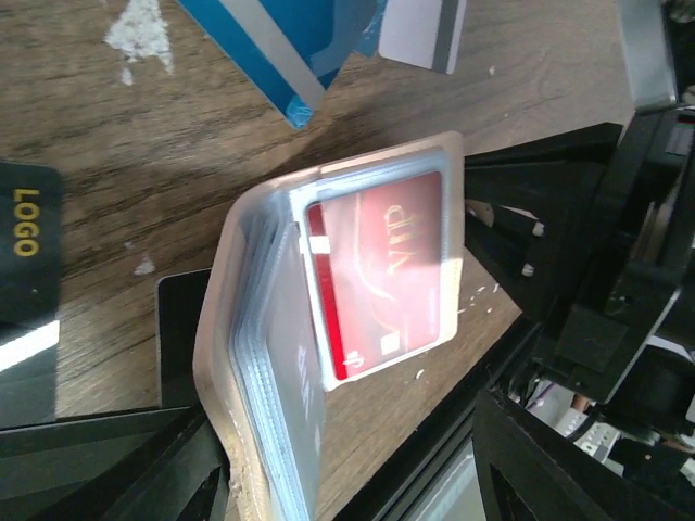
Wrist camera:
How much reach is still needed along the approach axis to get level with the red VIP card at 375,241 (m)? Just the number.

0.075

The red VIP card at 375,241 is the target. How far do I shift sideways and vertically to align (m)?

0.008 to the right, then 0.013 up

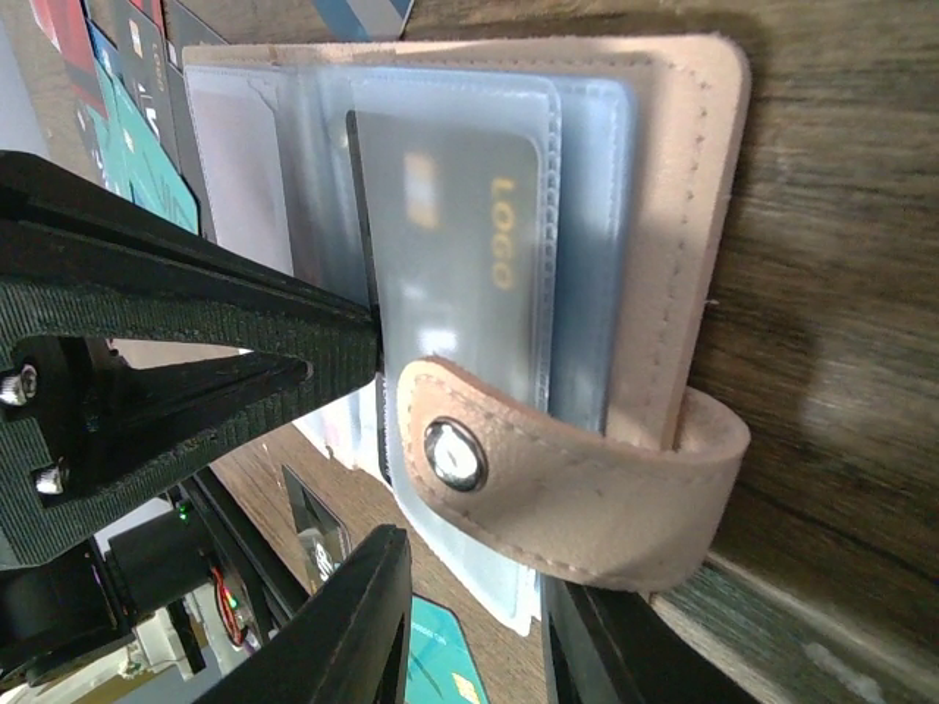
How much reach is still needed along the approach axis to get level with the black Vip card at 141,44 (m)? Just the number.

0.153

The teal card at 442,668 is the target. How far do I shift sideways and vertically to align (m)?

0.010 to the left, then 0.090 down

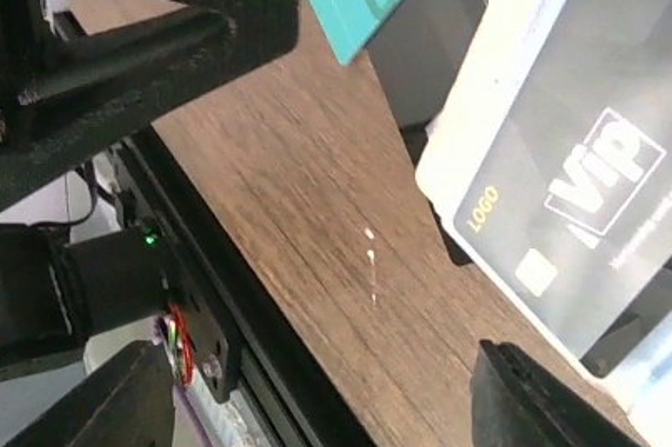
How much reach is still needed along the approach axis to get level with the grey Vip card at 654,94 (m)? Just the number.

0.047

The grey Vip card at 654,94 is the target. How far do I shift sideways and vertically to align (m)?

0.064 to the right, then 0.027 up

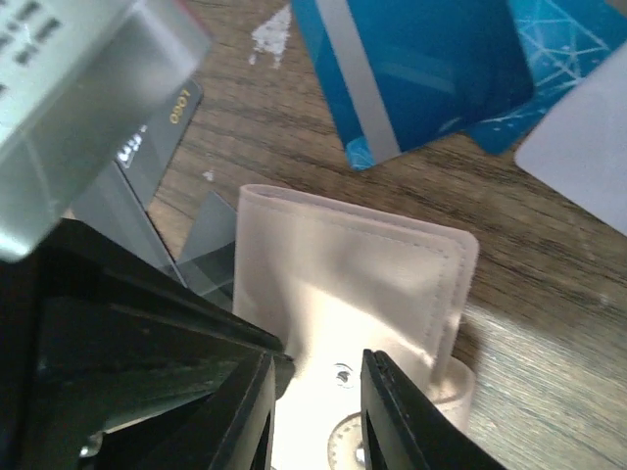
How much reach is still needed along the approach axis to get level with the card holder at 343,279 (m)? Just the number.

0.026

The grey Vip card at 144,157 is the target. How far do I shift sideways and vertically to align (m)?

0.078 to the left, then 0.031 up

